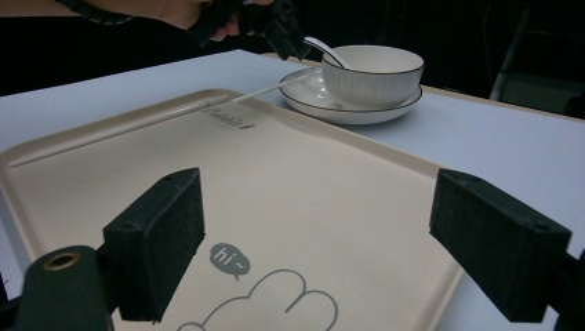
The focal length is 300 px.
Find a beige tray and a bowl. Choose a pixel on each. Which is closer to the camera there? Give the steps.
Beige tray: at (318, 196), depth ≈ 24.7 cm
Bowl: at (374, 86), depth ≈ 31.5 cm
Depths: 24.7 < 31.5
Closer to the camera: beige tray
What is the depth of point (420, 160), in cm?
26.9
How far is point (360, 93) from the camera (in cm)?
32.2
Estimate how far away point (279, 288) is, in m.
0.174
